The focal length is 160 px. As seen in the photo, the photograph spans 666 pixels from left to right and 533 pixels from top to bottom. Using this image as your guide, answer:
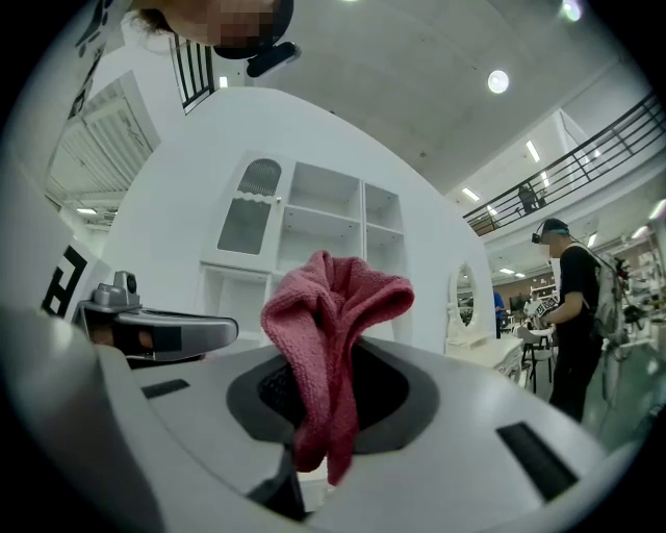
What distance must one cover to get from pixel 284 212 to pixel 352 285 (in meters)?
0.703

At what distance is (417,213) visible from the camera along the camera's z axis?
128.9cm

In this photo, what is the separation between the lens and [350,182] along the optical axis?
2.902 feet

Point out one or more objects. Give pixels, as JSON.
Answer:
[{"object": "cloth", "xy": [334, 308]}]

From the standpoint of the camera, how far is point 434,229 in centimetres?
130.0

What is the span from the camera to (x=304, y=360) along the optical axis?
0.234 feet

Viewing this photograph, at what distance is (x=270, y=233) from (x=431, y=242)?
1.246 m

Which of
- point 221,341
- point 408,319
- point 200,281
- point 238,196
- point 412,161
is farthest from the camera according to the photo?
point 412,161

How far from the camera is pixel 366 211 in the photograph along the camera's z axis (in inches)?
41.94

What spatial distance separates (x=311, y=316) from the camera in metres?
0.086

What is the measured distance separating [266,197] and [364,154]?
1.214m

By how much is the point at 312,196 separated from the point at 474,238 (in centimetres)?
191.5

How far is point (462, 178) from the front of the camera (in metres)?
3.220

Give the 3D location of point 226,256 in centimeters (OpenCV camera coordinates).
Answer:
(-42.3, -2.8, 52.8)

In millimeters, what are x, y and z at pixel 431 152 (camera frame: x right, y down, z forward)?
(2621, -3105, 3448)

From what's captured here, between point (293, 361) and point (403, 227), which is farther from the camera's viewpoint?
point (403, 227)

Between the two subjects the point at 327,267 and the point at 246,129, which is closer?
the point at 327,267

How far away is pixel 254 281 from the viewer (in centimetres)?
70.1
